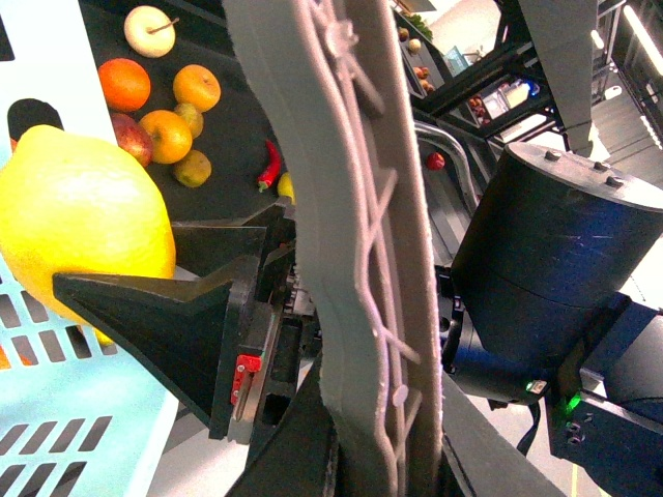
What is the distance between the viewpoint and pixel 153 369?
0.136m

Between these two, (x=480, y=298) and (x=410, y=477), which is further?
(x=480, y=298)

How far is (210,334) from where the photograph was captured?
0.129 meters

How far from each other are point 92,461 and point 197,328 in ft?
0.455

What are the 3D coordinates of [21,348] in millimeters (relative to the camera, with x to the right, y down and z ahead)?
(-171, 53, 225)

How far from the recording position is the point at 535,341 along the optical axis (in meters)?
0.147

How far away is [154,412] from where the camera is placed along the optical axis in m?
0.232

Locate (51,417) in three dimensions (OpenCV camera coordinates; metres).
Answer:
(-0.157, 0.093, 0.229)

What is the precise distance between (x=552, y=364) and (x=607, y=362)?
0.018m

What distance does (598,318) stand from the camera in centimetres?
14.2

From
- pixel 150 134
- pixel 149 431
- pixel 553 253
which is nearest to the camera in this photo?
pixel 553 253

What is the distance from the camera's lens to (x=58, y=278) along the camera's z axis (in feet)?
0.457

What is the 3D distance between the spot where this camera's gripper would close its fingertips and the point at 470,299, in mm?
70

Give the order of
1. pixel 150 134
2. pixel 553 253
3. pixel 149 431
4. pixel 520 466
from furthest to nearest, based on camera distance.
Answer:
pixel 150 134, pixel 149 431, pixel 553 253, pixel 520 466

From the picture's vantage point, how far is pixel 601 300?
13.4 centimetres

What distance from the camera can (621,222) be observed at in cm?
11.8

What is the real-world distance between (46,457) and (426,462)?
230 millimetres

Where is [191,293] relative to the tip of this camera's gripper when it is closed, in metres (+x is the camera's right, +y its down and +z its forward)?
(-0.052, -0.009, 0.024)

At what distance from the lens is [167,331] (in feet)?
0.438

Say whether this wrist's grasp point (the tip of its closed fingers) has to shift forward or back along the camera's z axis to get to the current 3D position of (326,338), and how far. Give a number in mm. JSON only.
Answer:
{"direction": "back", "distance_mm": 35}

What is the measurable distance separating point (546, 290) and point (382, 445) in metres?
0.097

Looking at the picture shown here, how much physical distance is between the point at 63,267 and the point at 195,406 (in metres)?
0.066

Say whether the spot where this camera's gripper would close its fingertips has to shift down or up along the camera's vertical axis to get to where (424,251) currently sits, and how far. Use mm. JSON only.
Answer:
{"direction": "up", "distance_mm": 22}

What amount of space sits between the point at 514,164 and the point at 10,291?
23.5 centimetres

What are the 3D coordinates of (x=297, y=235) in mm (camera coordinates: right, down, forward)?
(-5, -3, 65)

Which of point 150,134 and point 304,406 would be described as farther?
point 150,134

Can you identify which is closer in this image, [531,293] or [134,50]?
[531,293]
